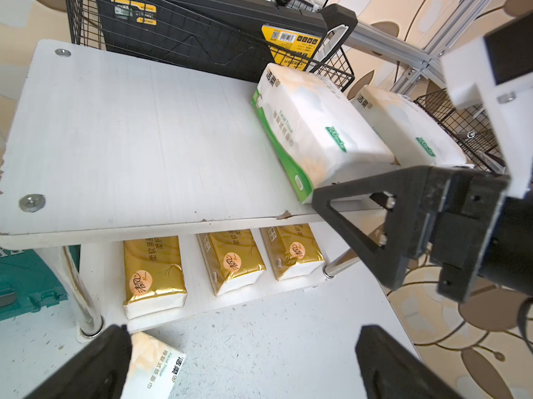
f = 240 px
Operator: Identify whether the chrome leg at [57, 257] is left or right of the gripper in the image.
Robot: left
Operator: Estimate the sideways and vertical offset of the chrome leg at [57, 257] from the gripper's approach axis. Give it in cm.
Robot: 13.0 to the left, then 2.0 down
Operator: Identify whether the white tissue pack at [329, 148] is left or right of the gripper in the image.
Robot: right
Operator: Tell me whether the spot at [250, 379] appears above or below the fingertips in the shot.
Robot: Below.
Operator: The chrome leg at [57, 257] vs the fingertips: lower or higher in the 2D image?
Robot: Higher.
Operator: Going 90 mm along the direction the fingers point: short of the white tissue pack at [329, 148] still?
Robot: Yes.
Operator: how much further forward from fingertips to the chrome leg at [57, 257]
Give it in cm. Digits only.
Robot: 7.0
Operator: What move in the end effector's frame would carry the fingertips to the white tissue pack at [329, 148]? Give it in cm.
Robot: 6.6 to the right, then 3.7 up, then 12.3 forward
